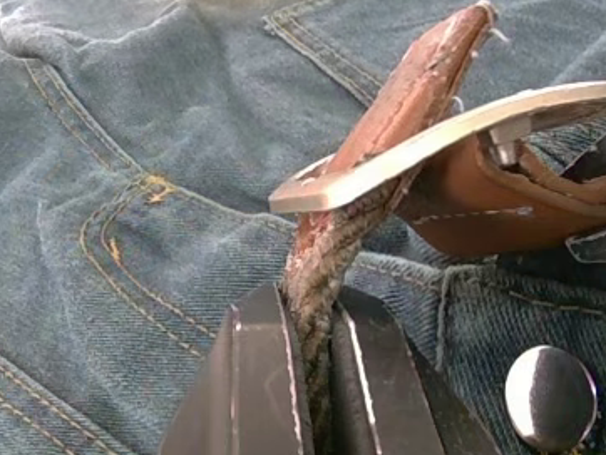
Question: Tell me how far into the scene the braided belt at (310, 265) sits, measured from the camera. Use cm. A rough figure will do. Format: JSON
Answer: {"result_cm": 8}

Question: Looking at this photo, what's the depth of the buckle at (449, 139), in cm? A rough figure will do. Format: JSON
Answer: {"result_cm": 8}

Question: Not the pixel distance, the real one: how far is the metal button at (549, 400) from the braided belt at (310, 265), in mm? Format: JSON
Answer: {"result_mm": 51}

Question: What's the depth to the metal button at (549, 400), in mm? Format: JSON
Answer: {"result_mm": 100}

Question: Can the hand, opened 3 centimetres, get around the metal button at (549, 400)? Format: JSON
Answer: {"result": true}

